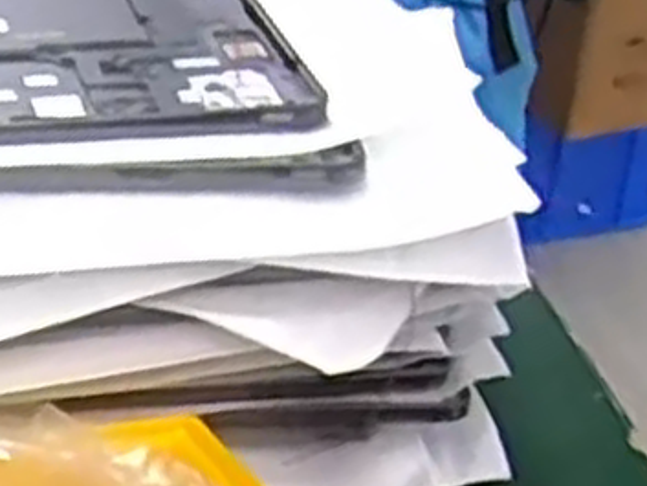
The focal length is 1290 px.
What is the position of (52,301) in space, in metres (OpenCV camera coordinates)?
(-0.078, 0.017, 0.367)

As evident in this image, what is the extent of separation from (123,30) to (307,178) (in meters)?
0.106

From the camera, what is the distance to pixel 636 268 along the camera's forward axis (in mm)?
1701

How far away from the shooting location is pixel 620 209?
1810mm

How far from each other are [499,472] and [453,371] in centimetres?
4.0

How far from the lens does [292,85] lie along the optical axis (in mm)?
409

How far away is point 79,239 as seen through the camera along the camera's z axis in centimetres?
36.7

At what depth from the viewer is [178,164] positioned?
0.374 m

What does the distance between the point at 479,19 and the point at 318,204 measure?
826mm

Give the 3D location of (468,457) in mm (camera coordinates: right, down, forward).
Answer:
(48, 72, 436)

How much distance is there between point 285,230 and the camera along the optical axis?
0.374 m

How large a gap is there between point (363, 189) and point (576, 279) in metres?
1.370

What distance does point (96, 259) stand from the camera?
369 millimetres

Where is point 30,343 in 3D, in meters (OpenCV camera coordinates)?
(-0.084, 0.029, 0.363)

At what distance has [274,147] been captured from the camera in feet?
1.264

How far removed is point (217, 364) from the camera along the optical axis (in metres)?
0.361
